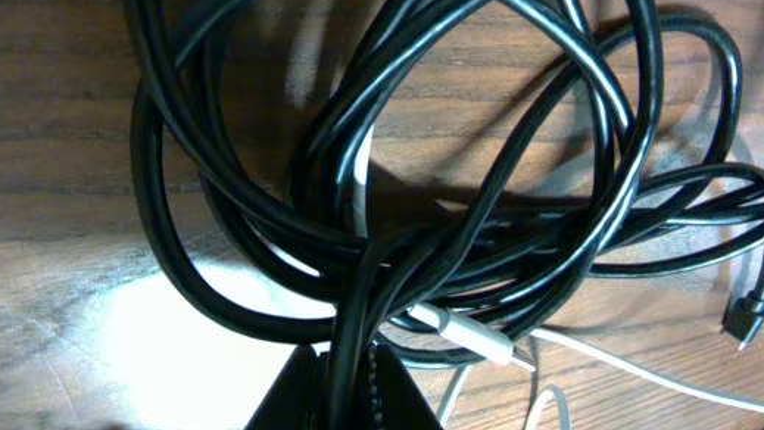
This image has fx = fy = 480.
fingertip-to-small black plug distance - 19.8cm
